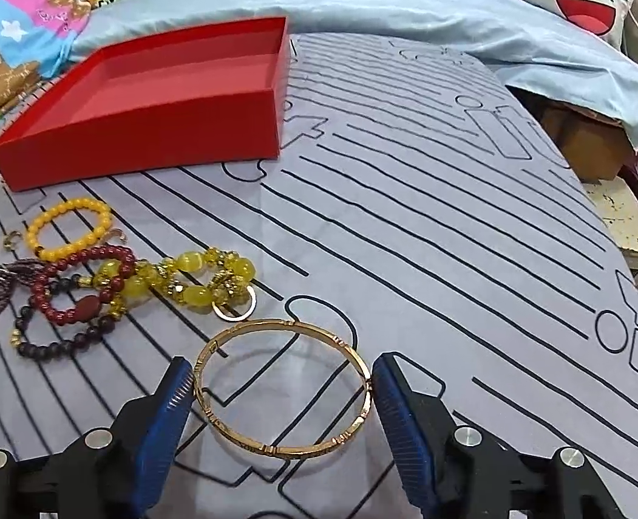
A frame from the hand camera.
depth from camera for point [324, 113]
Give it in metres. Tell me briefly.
About 0.287 metres from the camera.

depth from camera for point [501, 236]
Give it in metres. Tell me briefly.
About 0.197 metres from the camera.

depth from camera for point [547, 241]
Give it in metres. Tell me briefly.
About 0.194 metres from the camera.

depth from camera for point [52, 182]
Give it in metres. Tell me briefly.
About 0.239 metres from the camera.

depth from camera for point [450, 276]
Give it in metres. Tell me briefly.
About 0.179 metres from the camera.

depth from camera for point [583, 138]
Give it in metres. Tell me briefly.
About 0.535 metres from the camera.

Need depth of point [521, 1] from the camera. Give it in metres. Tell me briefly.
Roughly 0.758 metres from the viewpoint.

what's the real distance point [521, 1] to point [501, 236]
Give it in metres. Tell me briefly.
Approximately 1.024 metres.

